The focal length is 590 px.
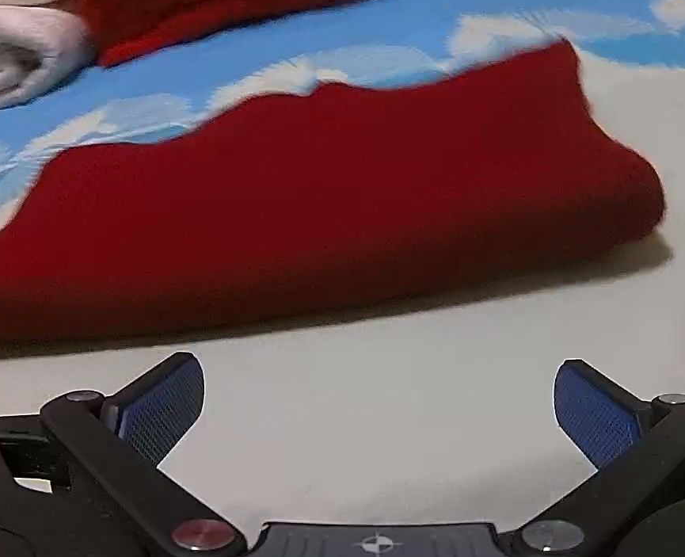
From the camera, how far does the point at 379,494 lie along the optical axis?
0.24 metres

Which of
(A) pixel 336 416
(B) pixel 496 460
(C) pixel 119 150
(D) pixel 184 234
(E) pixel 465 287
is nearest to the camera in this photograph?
(B) pixel 496 460

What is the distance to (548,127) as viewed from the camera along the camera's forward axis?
0.39 metres

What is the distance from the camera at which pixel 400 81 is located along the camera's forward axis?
617 mm

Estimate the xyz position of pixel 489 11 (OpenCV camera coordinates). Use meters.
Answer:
(0.211, -0.385, 0.779)

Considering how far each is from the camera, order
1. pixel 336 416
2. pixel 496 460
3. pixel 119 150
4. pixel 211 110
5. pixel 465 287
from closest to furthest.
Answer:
pixel 496 460
pixel 336 416
pixel 465 287
pixel 119 150
pixel 211 110

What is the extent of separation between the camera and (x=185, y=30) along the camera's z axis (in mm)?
1002

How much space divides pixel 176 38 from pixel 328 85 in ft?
2.01

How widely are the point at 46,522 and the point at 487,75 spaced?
1.587ft

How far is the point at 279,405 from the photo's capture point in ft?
0.95

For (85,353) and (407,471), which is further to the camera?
(85,353)

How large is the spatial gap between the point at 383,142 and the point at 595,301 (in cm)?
19.6

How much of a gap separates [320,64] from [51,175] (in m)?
0.38

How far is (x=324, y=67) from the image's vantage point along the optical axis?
71.4cm

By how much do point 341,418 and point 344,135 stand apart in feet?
0.80

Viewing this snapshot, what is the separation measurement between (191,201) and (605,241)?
0.28 metres

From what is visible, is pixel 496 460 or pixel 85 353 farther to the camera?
pixel 85 353

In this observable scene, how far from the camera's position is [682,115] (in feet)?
1.40

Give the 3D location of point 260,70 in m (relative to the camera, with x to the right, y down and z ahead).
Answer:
(-0.114, -0.280, 0.768)

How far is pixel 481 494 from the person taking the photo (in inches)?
8.90

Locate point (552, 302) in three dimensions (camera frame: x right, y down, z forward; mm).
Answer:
(110, 14, 300)

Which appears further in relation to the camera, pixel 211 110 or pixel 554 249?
pixel 211 110

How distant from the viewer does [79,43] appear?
0.99m
